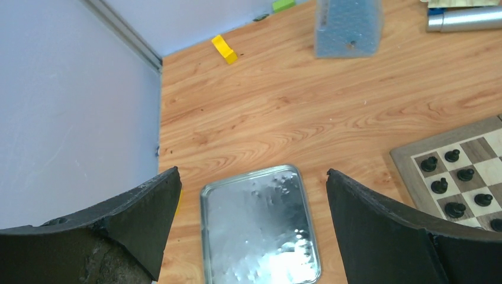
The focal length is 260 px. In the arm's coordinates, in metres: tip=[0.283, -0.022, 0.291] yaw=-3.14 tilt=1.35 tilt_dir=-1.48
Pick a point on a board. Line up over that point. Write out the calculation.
Board: pixel (475, 139)
Spot straight below the gripper: (317, 231)
Gap right in the image ≈ 0.223 m
Gap up in the image ≈ 0.109 m
Image right, in the arm's axes = (cos(yaw), sin(yaw)) = (cos(-3.14), sin(-3.14)) = (-1.000, -0.002)
Image up, in the arm's axes = (-sin(yaw), cos(yaw)) = (0.002, -1.000)
Move = gap right × image right + gap up × image up = 0.223 × (-1.000, -0.002) + 0.109 × (0.002, -1.000) = (-0.223, -0.109) m
Goal = tip + move = (0.283, -0.022) + (-0.223, -0.109) = (0.060, -0.131) m
Length of the move = √((-0.223)² + (-0.109)²) = 0.248 m
Lined up already (within 0.02 m)? 0.248 ≥ 0.02, so no
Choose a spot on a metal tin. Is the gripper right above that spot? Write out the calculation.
Metal tin: pixel (258, 238)
Spot straight below the gripper: (317, 231)
Gap right in the image ≈ -0.093 m
Gap up in the image ≈ -0.008 m
Image right, in the arm's axes = (cos(yaw), sin(yaw)) = (cos(-3.14), sin(-3.14)) = (-1.000, -0.002)
Image up, in the arm's axes = (-sin(yaw), cos(yaw)) = (0.002, -1.000)
Move = gap right × image right + gap up × image up = -0.093 × (-1.000, -0.002) + (-0.008) × (0.002, -1.000) = (0.093, 0.008) m
Goal = tip + move = (0.283, -0.022) + (0.093, 0.008) = (0.376, -0.014) m
Length of the move = √(0.093² + 0.008²) = 0.093 m
Lined up (within 0.02 m)? 0.093 ≥ 0.02, so no
